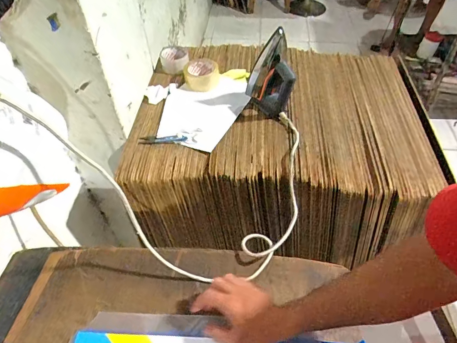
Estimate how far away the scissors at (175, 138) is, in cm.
82.8
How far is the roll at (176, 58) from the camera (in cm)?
103.0
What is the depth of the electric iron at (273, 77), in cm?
85.4
